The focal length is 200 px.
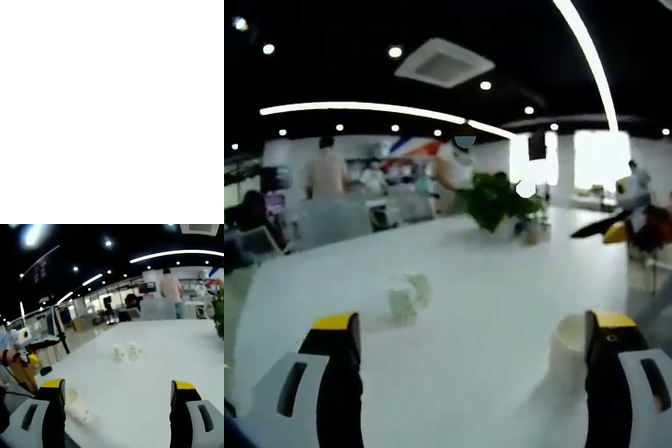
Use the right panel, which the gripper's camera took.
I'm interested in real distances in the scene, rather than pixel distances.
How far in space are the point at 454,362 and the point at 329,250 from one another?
842 millimetres

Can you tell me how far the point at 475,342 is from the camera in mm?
309

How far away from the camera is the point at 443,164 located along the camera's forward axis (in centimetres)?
171.2

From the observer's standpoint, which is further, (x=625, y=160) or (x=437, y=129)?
(x=437, y=129)

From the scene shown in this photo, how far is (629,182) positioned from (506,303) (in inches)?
14.62

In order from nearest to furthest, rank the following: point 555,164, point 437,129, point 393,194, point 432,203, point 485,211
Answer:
point 485,211, point 393,194, point 432,203, point 555,164, point 437,129

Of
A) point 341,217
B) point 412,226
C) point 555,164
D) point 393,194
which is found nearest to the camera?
point 341,217

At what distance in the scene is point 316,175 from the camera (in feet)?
6.30

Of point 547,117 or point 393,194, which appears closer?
point 393,194

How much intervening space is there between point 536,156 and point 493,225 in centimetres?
166.2

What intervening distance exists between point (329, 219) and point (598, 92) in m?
4.53

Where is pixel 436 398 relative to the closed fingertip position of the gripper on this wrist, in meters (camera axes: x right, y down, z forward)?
(-0.034, 0.188, 0.075)

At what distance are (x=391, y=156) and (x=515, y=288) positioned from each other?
18.080 ft

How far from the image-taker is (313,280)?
21.67 inches

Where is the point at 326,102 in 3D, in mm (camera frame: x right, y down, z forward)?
(-2110, -2037, 2416)

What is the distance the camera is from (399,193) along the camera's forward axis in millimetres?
2705

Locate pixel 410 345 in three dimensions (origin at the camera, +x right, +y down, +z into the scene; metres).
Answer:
(-0.074, 0.219, 0.310)

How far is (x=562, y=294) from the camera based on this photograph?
419mm

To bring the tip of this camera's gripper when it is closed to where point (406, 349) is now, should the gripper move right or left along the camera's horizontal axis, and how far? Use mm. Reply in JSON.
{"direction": "left", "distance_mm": 89}

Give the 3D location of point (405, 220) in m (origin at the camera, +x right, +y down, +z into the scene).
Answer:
(-0.571, -0.045, 2.643)

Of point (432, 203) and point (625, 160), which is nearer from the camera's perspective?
point (432, 203)

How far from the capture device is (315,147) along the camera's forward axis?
3.93 meters

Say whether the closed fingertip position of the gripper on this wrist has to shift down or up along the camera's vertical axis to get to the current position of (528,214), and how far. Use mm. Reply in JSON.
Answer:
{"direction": "up", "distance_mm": 94}

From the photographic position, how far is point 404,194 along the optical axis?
108.50 inches

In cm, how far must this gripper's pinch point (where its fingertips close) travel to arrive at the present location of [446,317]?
30.4

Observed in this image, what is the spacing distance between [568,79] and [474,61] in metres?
1.95

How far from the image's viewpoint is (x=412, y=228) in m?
1.19
